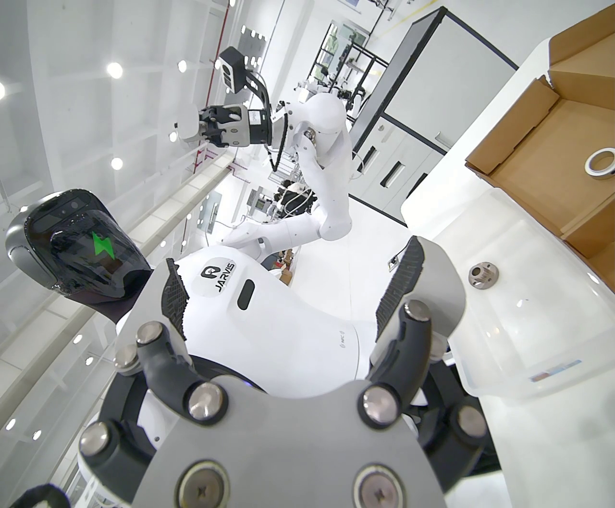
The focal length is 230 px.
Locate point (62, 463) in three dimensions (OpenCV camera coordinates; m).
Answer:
(-3.990, 3.710, 3.474)

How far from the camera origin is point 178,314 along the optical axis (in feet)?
0.331

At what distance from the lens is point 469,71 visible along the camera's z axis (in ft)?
2.441

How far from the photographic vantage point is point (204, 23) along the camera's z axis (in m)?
4.206

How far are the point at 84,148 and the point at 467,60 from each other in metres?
4.691

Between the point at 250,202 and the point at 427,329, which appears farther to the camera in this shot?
the point at 250,202

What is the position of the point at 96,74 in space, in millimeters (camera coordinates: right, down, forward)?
(-2817, -2453, 3058)

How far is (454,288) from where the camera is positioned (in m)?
0.076

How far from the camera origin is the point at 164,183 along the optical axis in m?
5.027

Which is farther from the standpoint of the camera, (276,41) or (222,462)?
(276,41)

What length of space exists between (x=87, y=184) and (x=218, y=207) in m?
2.779

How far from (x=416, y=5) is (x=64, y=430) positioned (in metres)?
9.388

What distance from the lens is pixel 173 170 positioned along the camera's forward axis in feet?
17.093

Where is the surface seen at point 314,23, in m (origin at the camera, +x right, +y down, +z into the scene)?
(0.379, -4.261, 4.144)

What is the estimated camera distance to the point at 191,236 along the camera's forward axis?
6144mm

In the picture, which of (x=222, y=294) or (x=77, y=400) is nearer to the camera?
(x=222, y=294)

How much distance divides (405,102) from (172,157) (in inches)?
216.19

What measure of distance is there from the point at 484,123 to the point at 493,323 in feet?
1.876

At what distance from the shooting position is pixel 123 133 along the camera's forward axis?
384.4cm

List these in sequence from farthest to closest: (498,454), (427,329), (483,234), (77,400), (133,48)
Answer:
(77,400), (133,48), (483,234), (498,454), (427,329)

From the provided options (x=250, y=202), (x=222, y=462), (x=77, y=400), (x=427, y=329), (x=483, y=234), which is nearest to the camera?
(x=222, y=462)

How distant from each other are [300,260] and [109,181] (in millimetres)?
3752

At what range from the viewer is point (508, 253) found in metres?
0.407
